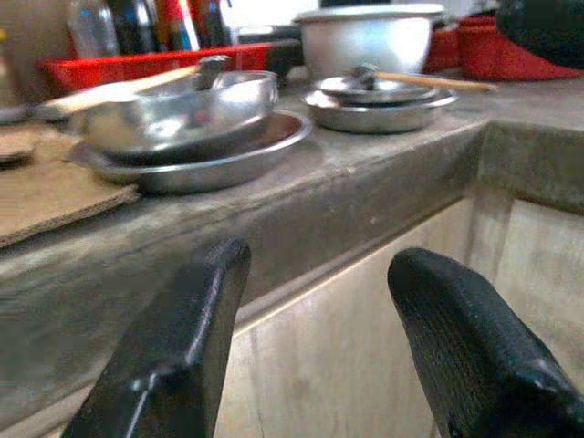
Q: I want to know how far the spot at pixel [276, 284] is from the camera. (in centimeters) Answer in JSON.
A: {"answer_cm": 29.1}
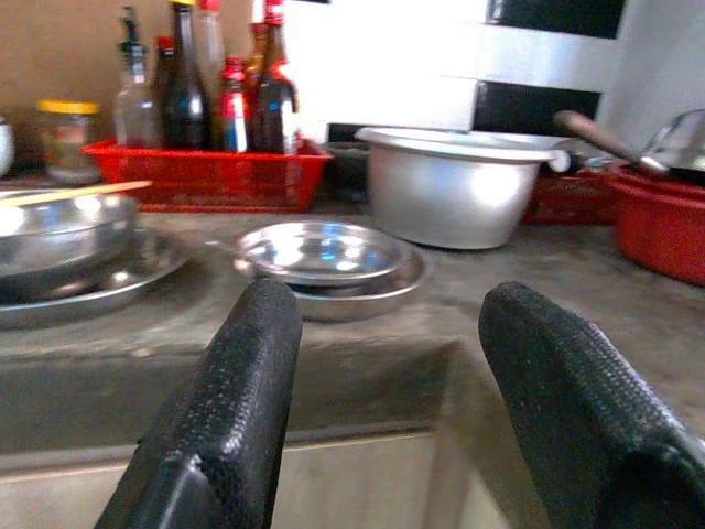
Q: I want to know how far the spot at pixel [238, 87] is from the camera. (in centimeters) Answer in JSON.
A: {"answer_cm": 61.0}
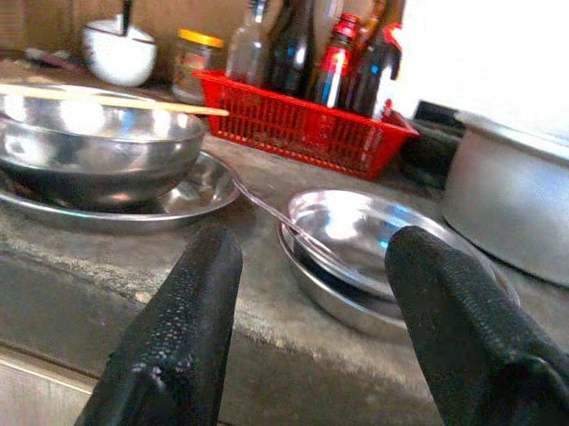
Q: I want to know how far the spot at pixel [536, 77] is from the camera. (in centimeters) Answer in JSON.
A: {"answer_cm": 64.4}
